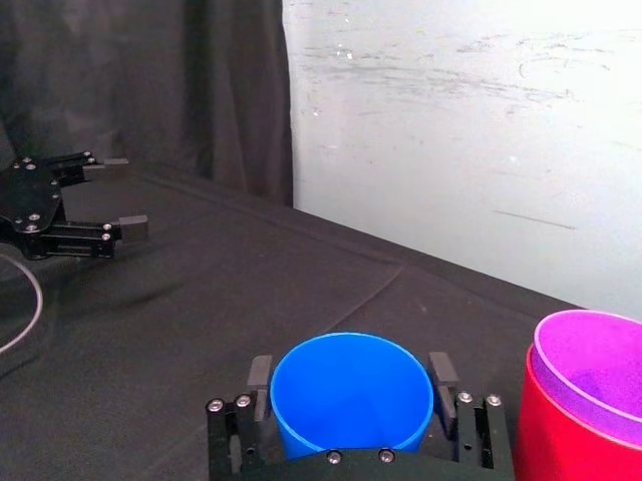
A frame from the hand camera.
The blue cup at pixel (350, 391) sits 7.5 inches from the camera.
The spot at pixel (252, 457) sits 5.3 inches from the camera.
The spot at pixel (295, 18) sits 30.2 inches from the camera.
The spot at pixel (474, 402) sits 6.0 inches from the camera.
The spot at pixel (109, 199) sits 22.5 inches from the camera.
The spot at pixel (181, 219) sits 20.0 inches from the camera.
